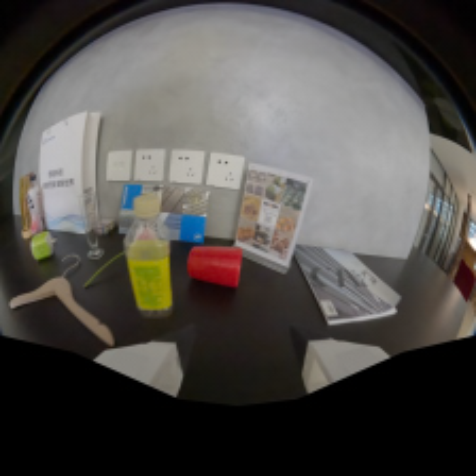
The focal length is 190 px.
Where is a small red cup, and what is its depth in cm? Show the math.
Position in the image: (217, 264)
Opposite edges: (188, 266), (239, 266)
Size in the image = 239 - 188 = 51 px
True size ~ 9.0 cm
Distance from the camera = focal length * true size / size in the image = 190 * 9.0 / 51 = 33.5 cm
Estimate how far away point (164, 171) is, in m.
0.43
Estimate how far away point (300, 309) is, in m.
0.30
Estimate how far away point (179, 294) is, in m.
0.30
